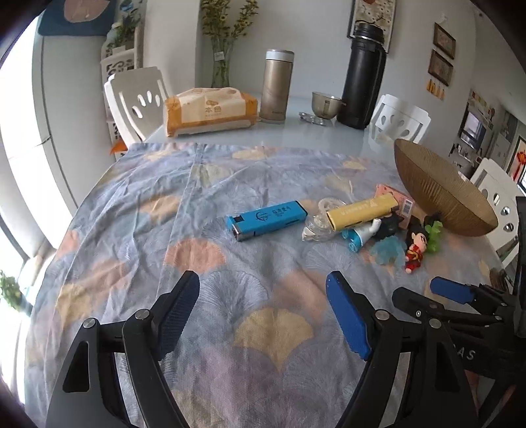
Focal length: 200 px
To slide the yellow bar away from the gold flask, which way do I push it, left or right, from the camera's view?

right

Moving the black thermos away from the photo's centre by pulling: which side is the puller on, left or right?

right

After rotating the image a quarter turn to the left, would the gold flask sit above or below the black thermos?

below

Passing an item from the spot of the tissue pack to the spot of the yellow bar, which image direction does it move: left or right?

right

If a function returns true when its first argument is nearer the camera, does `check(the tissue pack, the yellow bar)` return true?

no

